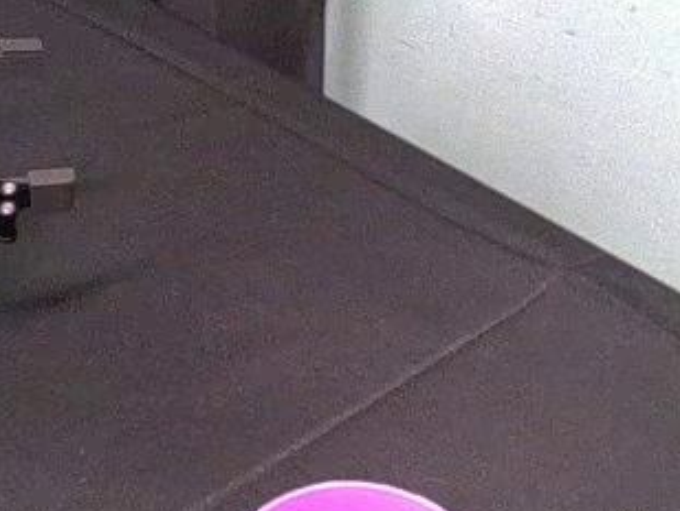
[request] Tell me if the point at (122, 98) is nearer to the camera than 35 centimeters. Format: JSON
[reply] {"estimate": false}
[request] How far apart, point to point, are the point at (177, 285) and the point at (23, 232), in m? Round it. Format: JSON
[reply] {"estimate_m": 0.10}
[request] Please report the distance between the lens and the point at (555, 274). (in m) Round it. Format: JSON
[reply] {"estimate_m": 0.47}
